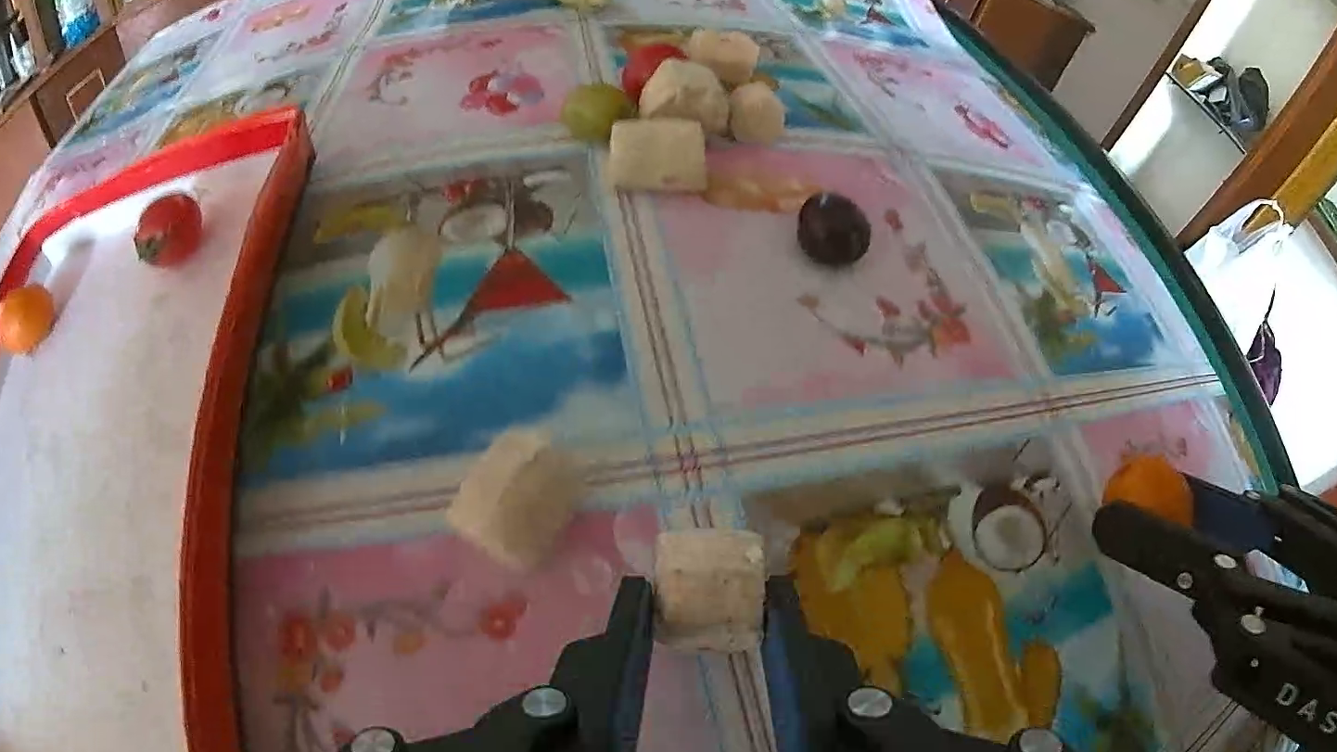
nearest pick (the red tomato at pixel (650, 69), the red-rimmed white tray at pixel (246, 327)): The red-rimmed white tray
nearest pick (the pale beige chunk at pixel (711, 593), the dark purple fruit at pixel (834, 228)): The pale beige chunk
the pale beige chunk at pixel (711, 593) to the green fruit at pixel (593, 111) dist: 18 centimeters
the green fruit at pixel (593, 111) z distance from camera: 19 centimeters
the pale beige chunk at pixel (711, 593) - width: 2 centimeters
